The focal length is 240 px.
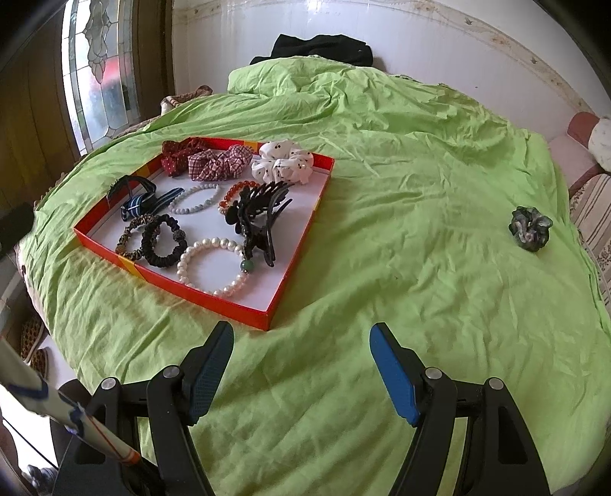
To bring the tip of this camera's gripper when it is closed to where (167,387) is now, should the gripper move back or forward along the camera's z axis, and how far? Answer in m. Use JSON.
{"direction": "back", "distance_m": 0.068}

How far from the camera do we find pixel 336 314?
176mm

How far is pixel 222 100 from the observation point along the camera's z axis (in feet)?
1.69

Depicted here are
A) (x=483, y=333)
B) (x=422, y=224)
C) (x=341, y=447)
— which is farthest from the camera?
(x=422, y=224)

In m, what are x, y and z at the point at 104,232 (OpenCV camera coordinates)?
(-0.244, -0.039, 0.212)

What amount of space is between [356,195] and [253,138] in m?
0.26

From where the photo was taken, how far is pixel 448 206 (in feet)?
1.05

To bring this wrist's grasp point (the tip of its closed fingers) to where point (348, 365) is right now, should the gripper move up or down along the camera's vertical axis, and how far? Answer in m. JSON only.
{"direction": "down", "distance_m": 0.037}

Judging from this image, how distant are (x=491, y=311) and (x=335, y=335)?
7.50 inches

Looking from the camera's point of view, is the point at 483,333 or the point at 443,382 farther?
the point at 483,333

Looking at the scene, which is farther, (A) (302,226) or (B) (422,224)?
(B) (422,224)

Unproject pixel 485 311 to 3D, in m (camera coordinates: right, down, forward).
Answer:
(0.202, 0.053, 0.195)

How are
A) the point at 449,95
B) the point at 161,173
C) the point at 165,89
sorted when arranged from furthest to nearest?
the point at 165,89, the point at 449,95, the point at 161,173

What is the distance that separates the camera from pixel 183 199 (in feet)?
0.85

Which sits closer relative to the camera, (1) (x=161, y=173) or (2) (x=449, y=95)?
(1) (x=161, y=173)

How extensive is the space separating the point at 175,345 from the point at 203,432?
2.63 inches

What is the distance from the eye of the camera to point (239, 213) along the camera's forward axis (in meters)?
0.20

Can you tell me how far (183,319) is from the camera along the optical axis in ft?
0.54

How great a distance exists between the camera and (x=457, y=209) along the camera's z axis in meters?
0.32

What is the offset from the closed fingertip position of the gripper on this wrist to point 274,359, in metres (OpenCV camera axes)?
(-0.020, 0.029, 0.020)

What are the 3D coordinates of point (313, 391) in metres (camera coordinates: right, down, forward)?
(0.008, 0.088, 0.144)

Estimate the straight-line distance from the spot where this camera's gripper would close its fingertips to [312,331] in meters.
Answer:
0.04

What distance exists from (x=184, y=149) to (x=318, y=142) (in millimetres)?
255

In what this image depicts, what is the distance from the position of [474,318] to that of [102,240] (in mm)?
424

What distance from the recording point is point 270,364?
0.485 ft

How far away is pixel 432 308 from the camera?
0.640ft

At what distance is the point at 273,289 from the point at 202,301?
60 mm
